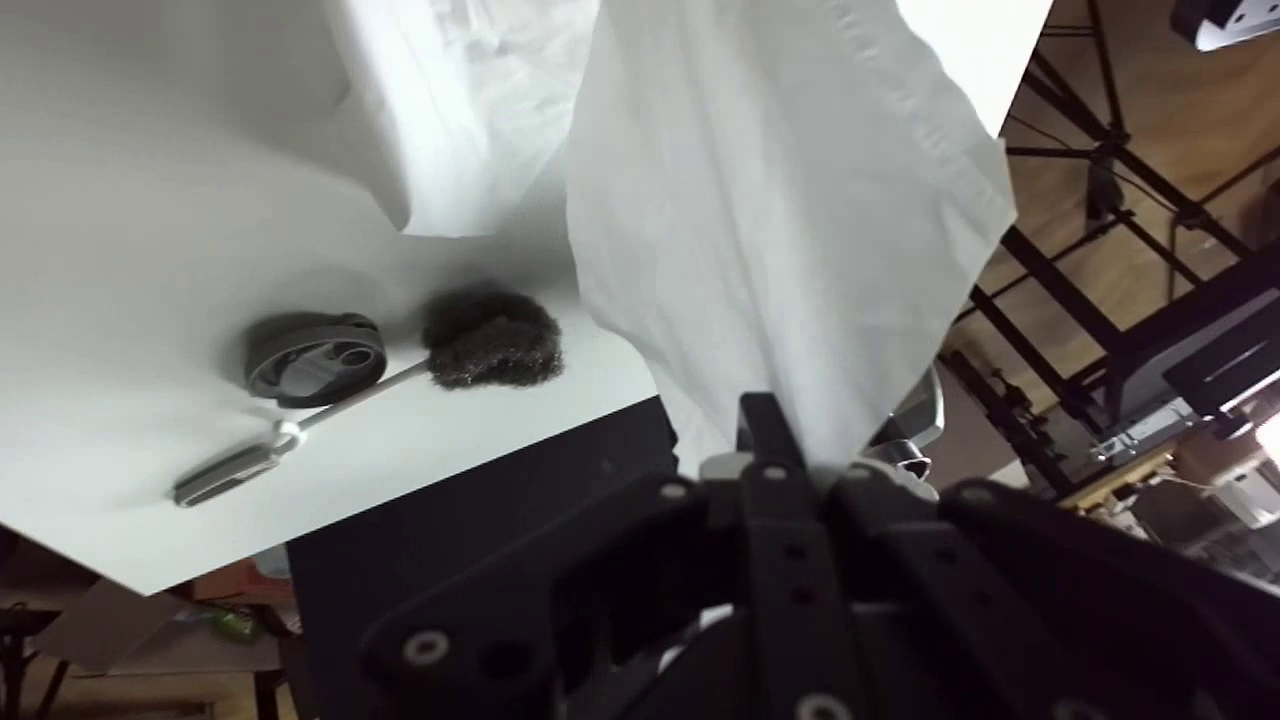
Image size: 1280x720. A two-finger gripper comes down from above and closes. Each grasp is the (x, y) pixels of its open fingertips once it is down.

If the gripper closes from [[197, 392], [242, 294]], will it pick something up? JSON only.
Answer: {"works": false, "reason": "misses"}

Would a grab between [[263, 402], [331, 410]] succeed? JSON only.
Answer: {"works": true}

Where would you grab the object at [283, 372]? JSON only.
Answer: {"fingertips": [[254, 409], [315, 432]]}

